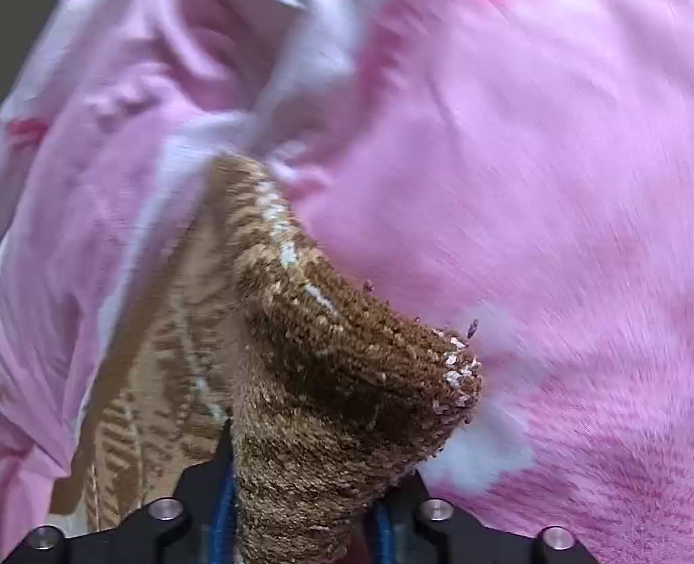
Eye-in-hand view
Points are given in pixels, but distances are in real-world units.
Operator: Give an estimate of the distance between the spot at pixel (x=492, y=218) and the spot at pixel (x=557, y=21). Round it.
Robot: 8cm
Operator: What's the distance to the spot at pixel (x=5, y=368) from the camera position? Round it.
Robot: 39cm
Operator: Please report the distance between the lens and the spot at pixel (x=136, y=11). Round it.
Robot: 30cm
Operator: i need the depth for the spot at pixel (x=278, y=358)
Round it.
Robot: 7cm
